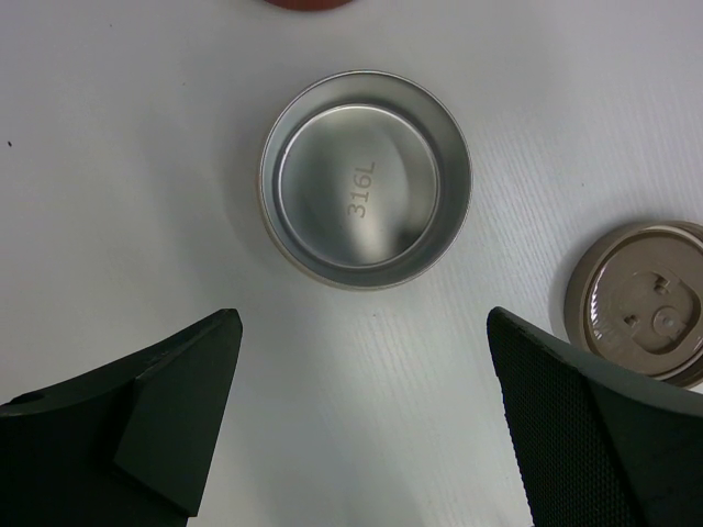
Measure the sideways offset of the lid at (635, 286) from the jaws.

184 mm to the right.

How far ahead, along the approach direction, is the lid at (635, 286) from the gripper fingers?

Approximately 92 mm.

